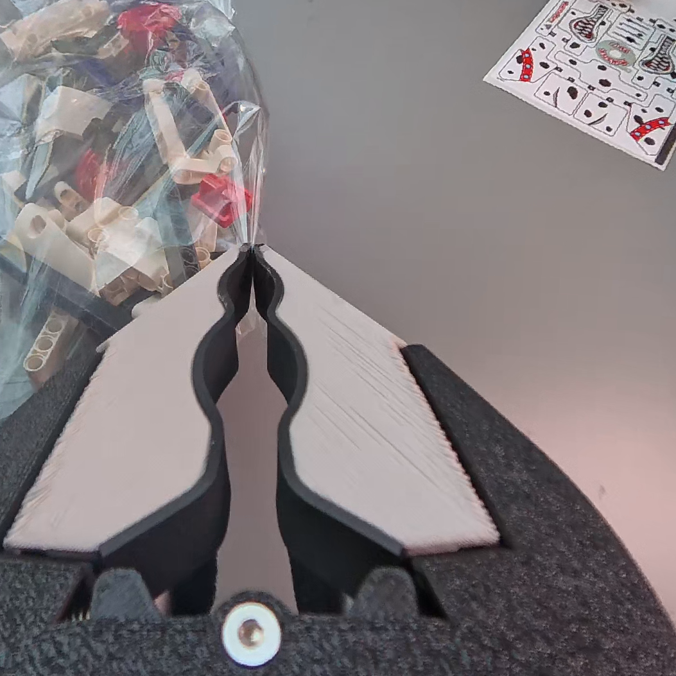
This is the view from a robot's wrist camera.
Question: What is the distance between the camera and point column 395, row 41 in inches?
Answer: 12.1 inches

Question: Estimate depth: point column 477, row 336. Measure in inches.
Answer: 9.1 inches

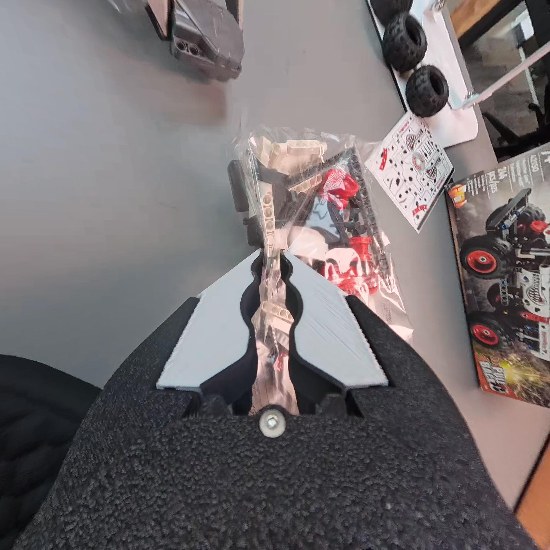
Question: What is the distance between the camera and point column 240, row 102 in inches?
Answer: 7.7 inches

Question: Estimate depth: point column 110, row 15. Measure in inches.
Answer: 6.3 inches

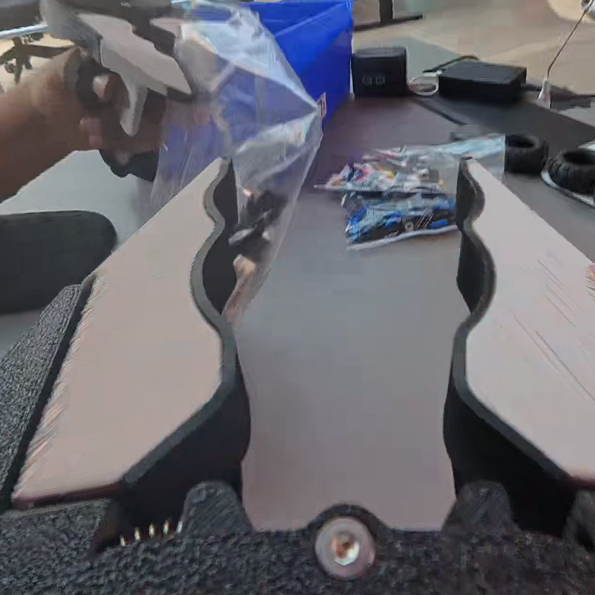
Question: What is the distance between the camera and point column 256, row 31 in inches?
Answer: 9.0 inches

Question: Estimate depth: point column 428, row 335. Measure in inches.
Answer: 14.1 inches

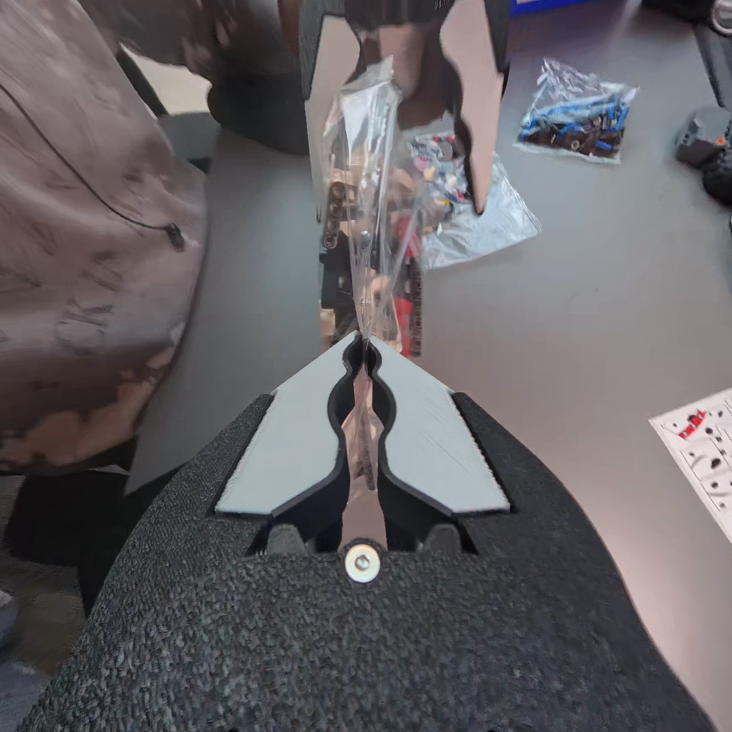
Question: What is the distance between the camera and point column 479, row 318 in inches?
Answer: 11.6 inches

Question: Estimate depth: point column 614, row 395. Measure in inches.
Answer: 10.4 inches

